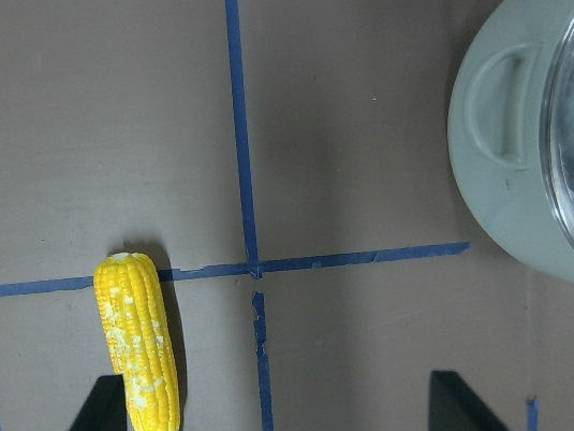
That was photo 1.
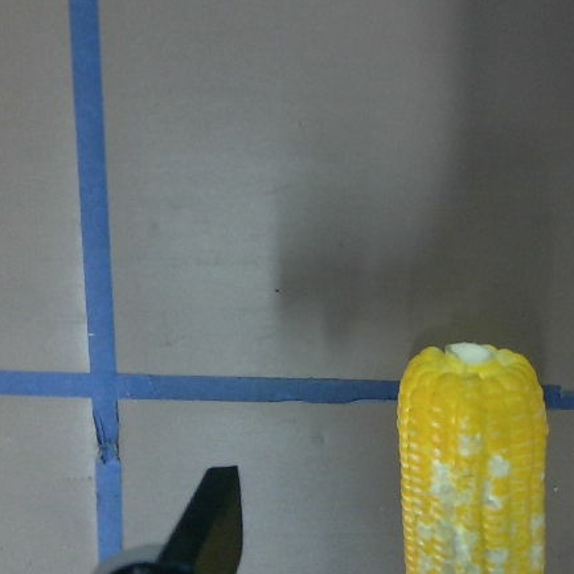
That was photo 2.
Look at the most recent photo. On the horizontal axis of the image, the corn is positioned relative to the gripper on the right.
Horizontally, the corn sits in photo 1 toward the left.
